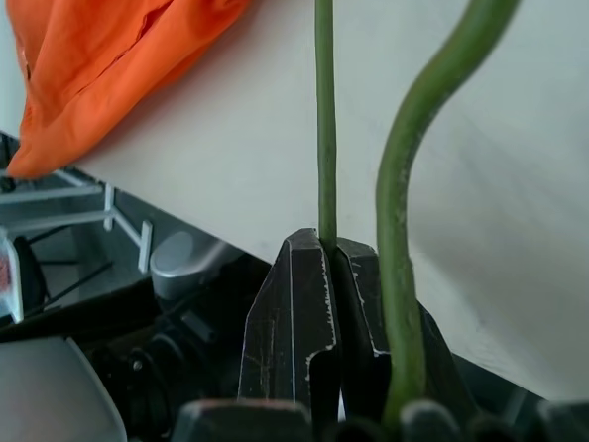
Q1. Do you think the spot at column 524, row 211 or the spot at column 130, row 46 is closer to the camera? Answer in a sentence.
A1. The spot at column 524, row 211 is closer to the camera.

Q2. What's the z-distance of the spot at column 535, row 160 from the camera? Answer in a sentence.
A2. The spot at column 535, row 160 sits about 4.8 inches away.

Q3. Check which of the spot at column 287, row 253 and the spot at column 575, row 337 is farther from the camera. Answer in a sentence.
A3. The farther one is the spot at column 575, row 337.

